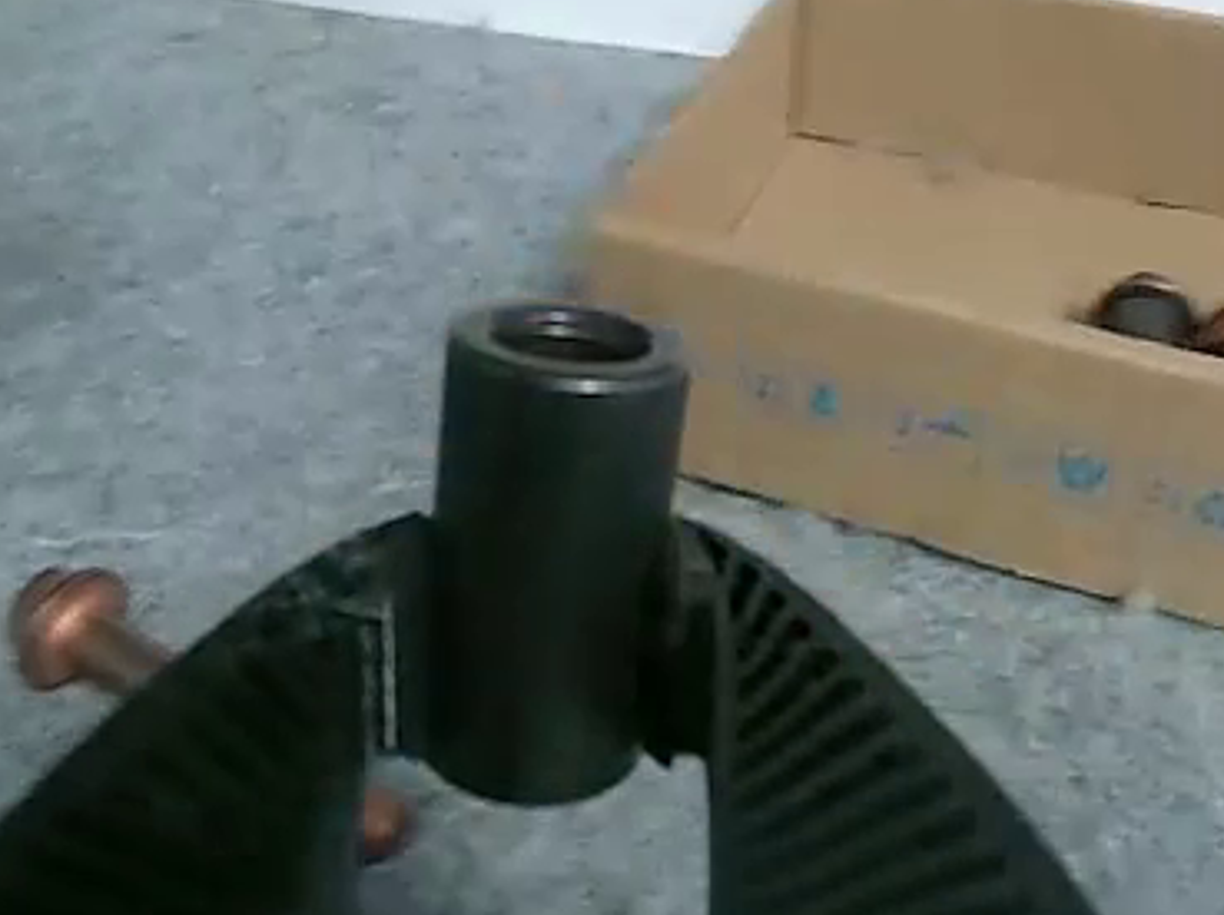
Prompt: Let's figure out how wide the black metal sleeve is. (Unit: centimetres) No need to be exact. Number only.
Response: 2

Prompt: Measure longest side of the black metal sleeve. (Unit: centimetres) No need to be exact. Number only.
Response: 4

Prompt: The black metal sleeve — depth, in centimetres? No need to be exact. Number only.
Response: 11

